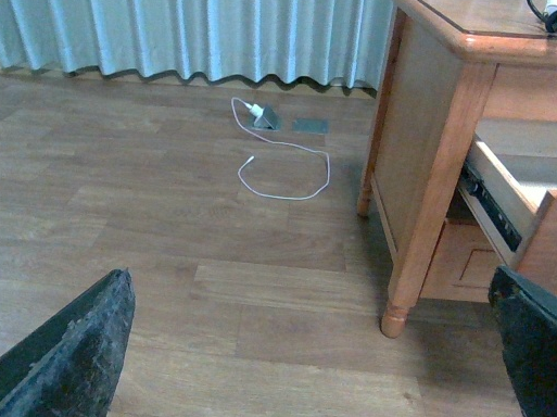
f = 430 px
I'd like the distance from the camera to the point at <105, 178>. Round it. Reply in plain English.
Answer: 44 inches, roughly.
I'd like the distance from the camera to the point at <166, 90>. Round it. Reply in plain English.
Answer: 66 inches, roughly.
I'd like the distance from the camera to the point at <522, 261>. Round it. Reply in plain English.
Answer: 16 inches, roughly.
